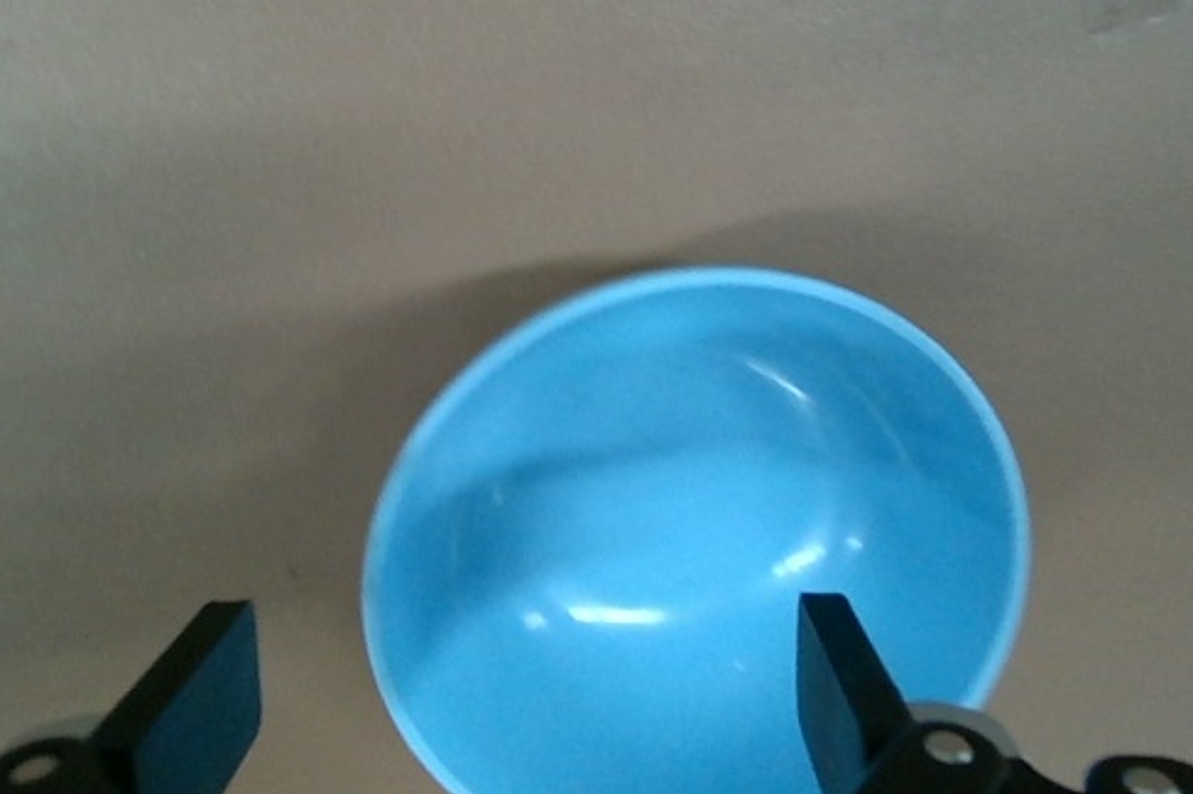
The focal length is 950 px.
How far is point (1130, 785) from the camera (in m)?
0.096
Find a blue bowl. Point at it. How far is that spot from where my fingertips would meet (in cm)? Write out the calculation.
Where the fingertips would meet: pixel (531, 619), depth ≈ 16.4 cm
Blue bowl: pixel (694, 447), depth ≈ 22.8 cm
Forward = object depth − fingertip depth = 22.8 − 16.4 = 6.4 cm
Right of the fingertips ≈ 3.5 cm
Down from the fingertips ≈ -1.7 cm
Straight-line distance = √(forward² + right² + down²) = √(6.4² + 3.5² + (-1.7)²) = 7.5 cm
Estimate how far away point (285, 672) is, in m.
0.242
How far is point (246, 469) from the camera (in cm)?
22.9
